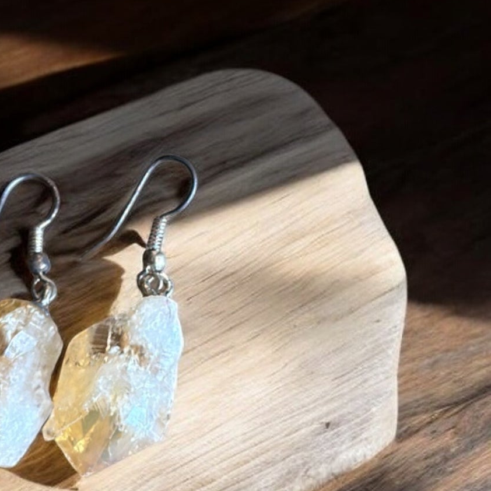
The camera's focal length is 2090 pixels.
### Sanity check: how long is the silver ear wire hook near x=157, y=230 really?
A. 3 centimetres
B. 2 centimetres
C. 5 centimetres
B.

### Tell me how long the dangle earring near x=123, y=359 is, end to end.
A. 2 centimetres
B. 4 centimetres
B.

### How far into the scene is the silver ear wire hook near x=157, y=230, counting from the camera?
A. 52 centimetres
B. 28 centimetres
B.

